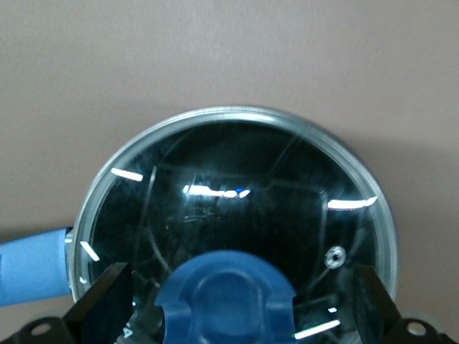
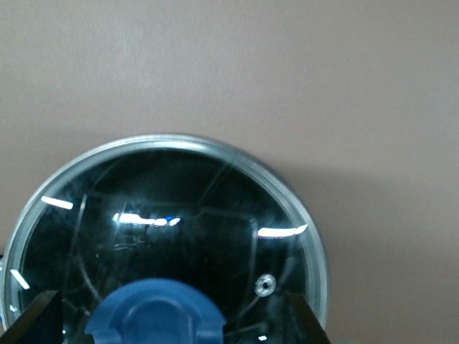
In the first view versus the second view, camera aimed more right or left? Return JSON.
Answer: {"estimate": "left"}
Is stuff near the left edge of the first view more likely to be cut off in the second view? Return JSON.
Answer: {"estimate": "yes"}
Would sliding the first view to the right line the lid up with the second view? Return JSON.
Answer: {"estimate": "no"}
